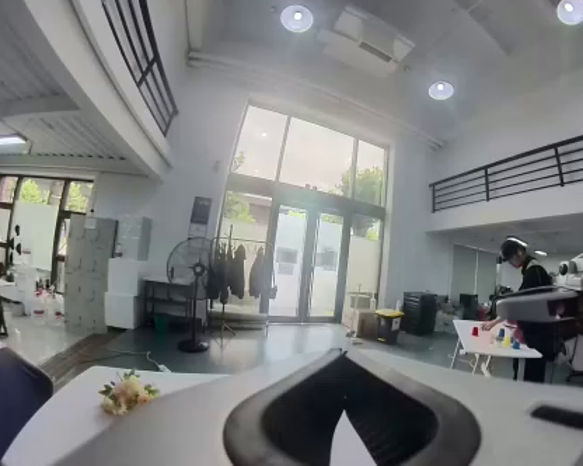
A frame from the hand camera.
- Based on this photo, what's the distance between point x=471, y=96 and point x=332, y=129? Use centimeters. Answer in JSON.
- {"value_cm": 377.7}
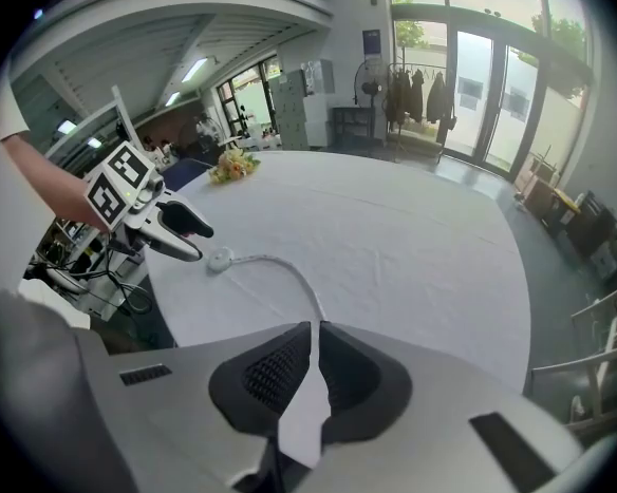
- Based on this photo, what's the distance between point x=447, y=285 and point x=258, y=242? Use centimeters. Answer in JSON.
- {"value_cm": 33.9}
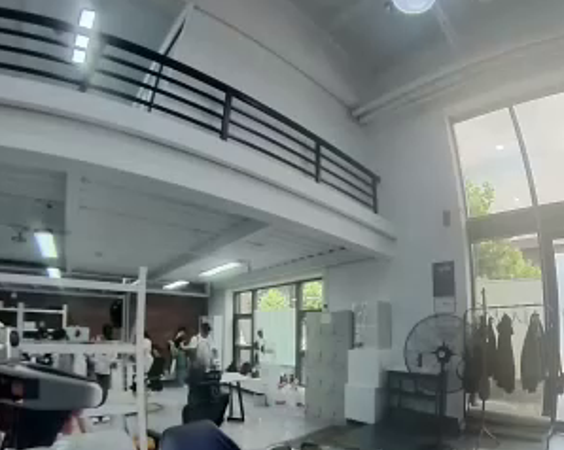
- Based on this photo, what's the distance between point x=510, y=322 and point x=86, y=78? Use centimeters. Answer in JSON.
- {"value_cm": 502.0}
